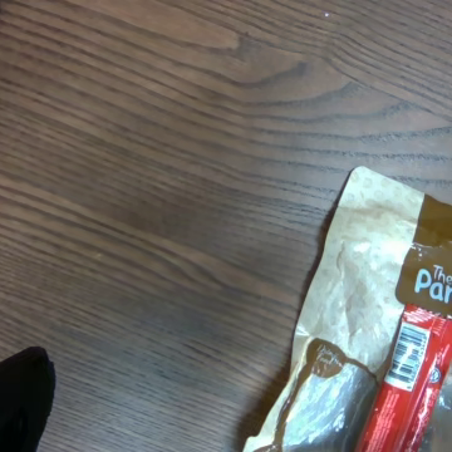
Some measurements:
How far away from the viewer does the barcode sit?
=> 210 mm
Does reaching the snack pouch at pixel (x=418, y=252) mean moving the hand left or right?
=> right
How far does the barcode sit to either side of the jaws?
=> 79 mm to the right
What's the approach distance from the fingertips to the snack pouch at pixel (x=418, y=252)?
=> 121 mm
